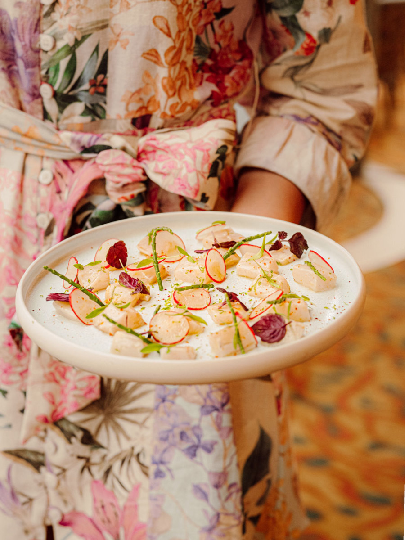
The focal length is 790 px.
* **the green herb garnish at 75,285 longest dimension:** 5.9 cm
* **the red-edged radish slice at 168,327 width estimate:** 3.1 cm
* **distance camera to the green herb garnish at 75,285:** 64.4 cm
